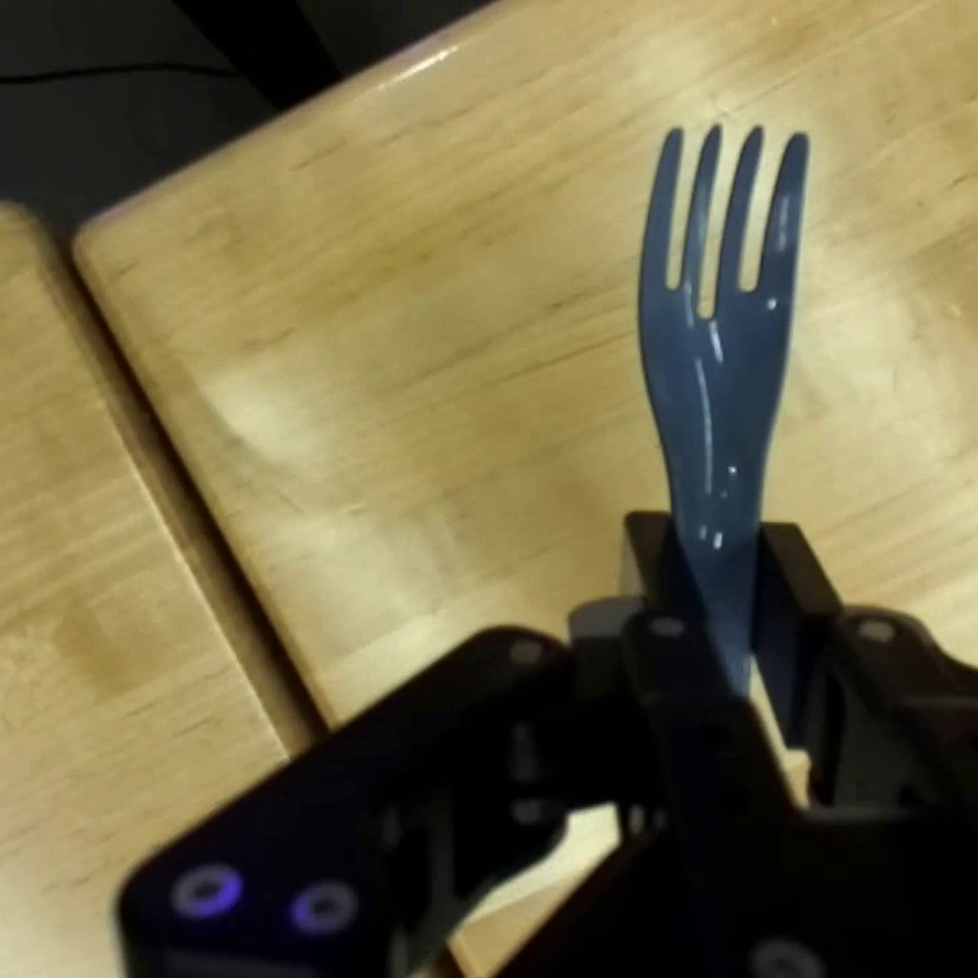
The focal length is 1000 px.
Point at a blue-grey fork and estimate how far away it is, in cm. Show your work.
Location: (721, 352)
Endpoints: (649, 399), (776, 411)
Apparent span = sqrt((776 - 649)^2 + (411 - 399)^2) = 128 px
Real span ≈ 2.1 cm
Depth = focal length * real span / apparent span = 1000 * 2.1 / 128 = 16.4 cm
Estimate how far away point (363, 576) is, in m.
0.254
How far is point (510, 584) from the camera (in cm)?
25.5
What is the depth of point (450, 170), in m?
0.244
